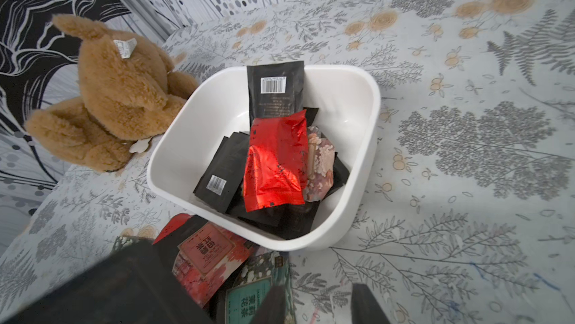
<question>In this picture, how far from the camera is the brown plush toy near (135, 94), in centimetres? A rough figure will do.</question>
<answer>Estimated at 32cm.</answer>
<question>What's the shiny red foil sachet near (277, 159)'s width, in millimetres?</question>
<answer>I'd put it at 52mm.</answer>
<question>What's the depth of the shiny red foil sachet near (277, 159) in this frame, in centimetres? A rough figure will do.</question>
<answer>It's 19cm away.</answer>
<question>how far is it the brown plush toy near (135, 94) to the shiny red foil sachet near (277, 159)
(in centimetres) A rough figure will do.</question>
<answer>Approximately 27cm.</answer>
